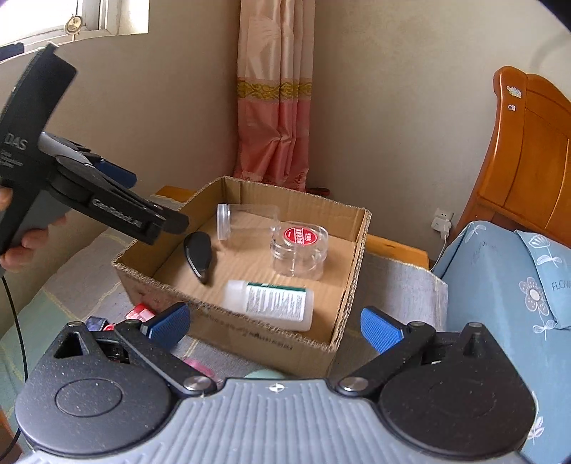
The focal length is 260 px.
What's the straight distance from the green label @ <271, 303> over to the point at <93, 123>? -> Roughly 463 mm
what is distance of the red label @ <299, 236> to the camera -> Roughly 346 mm
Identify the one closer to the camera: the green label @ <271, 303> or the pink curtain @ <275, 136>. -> The green label
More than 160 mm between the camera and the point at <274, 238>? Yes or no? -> Yes
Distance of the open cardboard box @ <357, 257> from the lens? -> Roughly 298 mm
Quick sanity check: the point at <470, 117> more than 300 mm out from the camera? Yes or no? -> Yes
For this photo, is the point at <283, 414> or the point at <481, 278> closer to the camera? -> The point at <283, 414>
